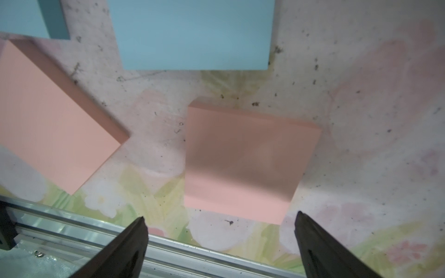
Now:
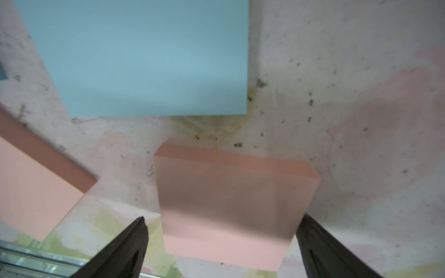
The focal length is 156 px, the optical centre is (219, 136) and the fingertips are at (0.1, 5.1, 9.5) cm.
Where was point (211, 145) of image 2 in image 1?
[233, 104]
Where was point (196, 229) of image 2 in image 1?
[213, 186]
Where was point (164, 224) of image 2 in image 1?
[186, 178]
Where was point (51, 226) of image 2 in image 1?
[80, 182]
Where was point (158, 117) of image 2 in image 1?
[191, 76]
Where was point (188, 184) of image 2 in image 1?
[213, 136]
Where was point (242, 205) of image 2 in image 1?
[255, 157]
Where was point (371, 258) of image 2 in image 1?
[361, 217]
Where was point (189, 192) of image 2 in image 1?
[212, 143]
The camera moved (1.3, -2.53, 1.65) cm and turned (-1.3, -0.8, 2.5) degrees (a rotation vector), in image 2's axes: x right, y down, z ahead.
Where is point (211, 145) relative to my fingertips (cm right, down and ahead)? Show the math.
In image 1: (233, 104)
Lens distortion: small
Corrected for the turn = (233, 104) rotated by (1.3, 0.8, -2.5) degrees = (234, 100)
Shift in y = 100 − 145 = -45 px
Pixels from centre = 100 − 136 = -36 px
Depth = (focal length × move down − pixels from centre × move ahead) ÷ shift = (156 × (-2.53) − (-36) × 1.65) ÷ (-45) = (-394.68 − (-59.4)) ÷ (-45) = -335.28 ÷ (-45) = 7.5 cm
Right of the camera = (x − centre x) × depth ÷ focal length = (211 − 219) × 7.5 ÷ 156 = -0.4 cm
Down from the camera = (y − centre y) × depth ÷ focal length = (145 − 136) × 7.5 ÷ 156 = 0.4 cm
Offset = (right, down, depth) − fingertips = (-0.4, 0.4, 7.5) − (0.1, 5.1, 9.5) = (-0.5, -4.7, -2.0) cm
Between the fingers? no
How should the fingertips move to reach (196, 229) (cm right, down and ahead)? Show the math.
In image 1: (213, 186)
Lens distortion: small
Corrected for the turn = (213, 186) rotated by (1.3, 0.8, -2.5) degrees = (217, 182)
Shift in y = 182 − 229 = -47 px
Pixels from centre = 182 − 136 = 46 px
Depth = (focal length × move down − pixels from centre × move ahead) ÷ shift = (156 × (-2.53) − 46 × 1.65) ÷ (-47) = (-394.68 − 75.9) ÷ (-47) = -470.58 ÷ (-47) = 10.0 cm
Right of the camera ≈ -1.5 cm
Down from the camera ≈ 5.6 cm
Offset = (right, down, depth) − fingertips = (-1.5, 5.6, 10.0) − (0.1, 5.1, 9.5) = (-1.6, 0.5, 0.5) cm
Between the fingers? yes
